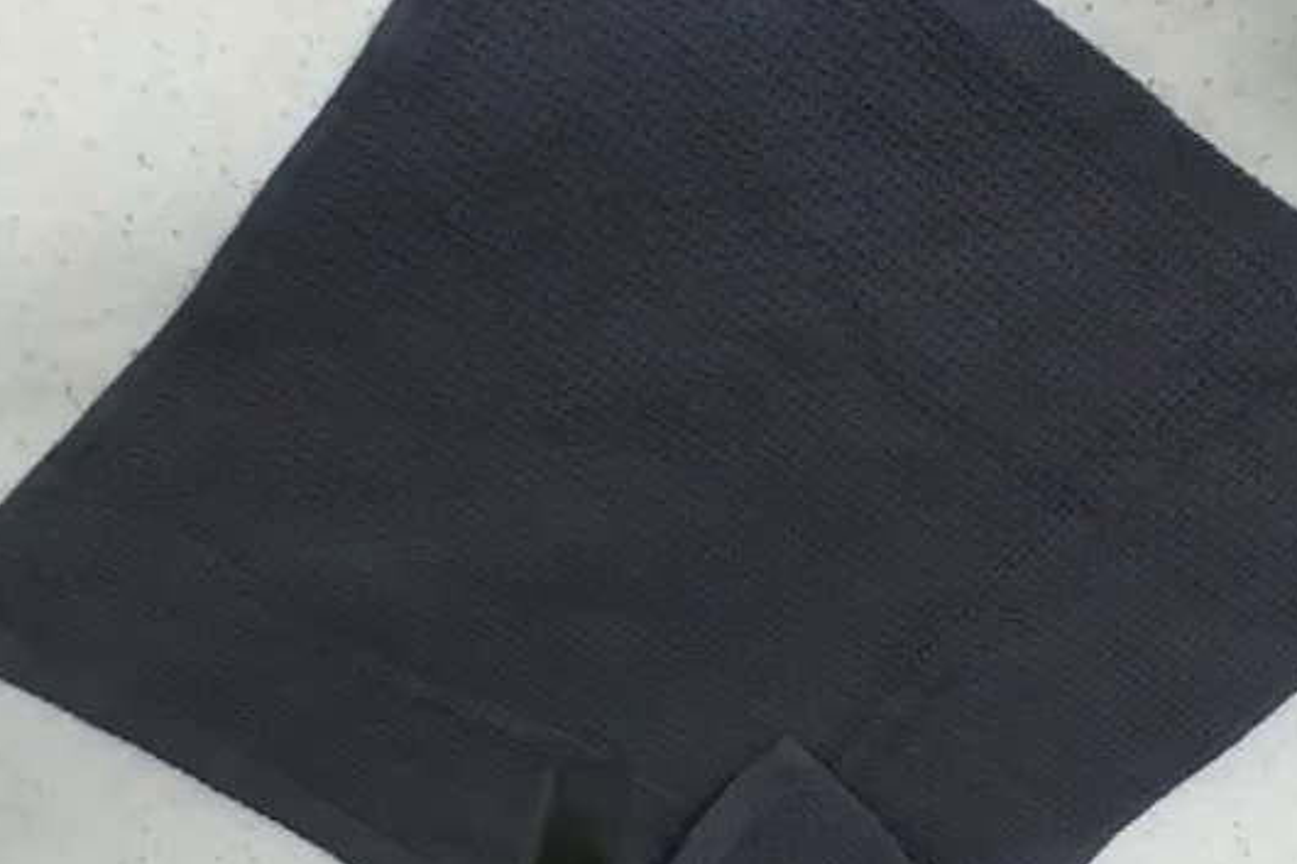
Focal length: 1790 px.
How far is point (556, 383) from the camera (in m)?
0.512
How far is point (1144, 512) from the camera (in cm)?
53.6
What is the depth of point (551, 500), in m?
0.531
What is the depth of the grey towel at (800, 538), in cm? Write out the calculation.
Physical span: about 33.1 cm
Endpoints: (285, 162), (1154, 797)
Span in pixels = sqrt((1154 - 285)^2 + (797 - 162)^2) = 1076 px
Depth = focal length * physical span / span in pixels = 1790 * 33.1 / 1076 = 55.1 cm
